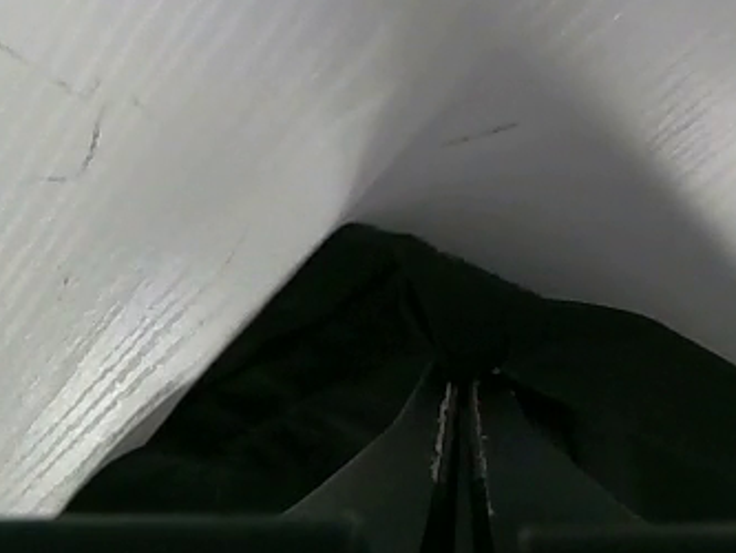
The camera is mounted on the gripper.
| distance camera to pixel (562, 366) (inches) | 8 |
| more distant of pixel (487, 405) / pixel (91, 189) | pixel (91, 189) |
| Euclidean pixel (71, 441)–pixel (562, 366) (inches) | 6 |
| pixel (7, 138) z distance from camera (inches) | 8 |
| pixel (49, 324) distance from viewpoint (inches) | 9 |
